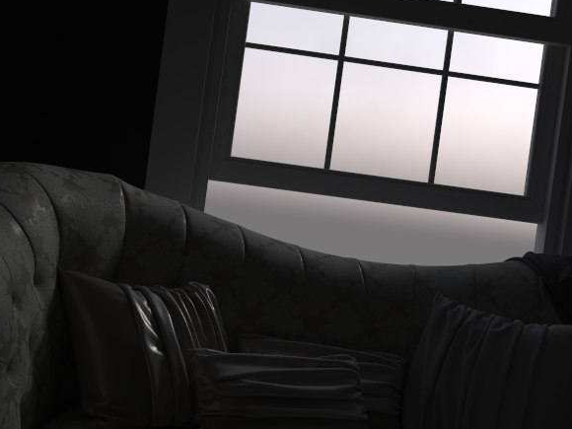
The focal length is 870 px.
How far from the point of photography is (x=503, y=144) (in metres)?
3.60

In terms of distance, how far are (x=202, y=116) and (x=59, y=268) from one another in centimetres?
114

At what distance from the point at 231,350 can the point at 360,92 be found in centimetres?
129

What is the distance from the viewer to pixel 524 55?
3.61 meters

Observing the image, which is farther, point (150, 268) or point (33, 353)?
point (150, 268)

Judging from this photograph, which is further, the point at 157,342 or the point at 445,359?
the point at 445,359

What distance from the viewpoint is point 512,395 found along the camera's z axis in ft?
8.27

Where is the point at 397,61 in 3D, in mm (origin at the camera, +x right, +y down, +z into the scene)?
(449, -616, 3556)

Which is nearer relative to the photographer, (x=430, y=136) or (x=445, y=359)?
(x=445, y=359)

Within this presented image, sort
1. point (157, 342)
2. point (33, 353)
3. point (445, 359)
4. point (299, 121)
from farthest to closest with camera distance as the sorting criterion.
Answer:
point (299, 121) → point (445, 359) → point (157, 342) → point (33, 353)

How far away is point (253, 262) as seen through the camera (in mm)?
2865

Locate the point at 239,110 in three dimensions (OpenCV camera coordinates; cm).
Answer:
(-19, -41, 349)

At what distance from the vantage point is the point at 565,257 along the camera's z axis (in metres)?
3.06

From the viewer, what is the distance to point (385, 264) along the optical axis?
3064mm

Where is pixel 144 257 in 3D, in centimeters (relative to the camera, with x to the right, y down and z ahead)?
(-44, 14, 273)

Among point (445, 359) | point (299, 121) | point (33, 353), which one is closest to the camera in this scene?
point (33, 353)

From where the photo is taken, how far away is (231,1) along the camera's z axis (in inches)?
134

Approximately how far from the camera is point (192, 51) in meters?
3.36

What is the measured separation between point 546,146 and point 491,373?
1344mm

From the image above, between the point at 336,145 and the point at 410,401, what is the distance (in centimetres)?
120

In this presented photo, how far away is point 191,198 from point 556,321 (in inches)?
55.7

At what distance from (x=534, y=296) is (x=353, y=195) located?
865 mm

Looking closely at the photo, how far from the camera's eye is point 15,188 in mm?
2351
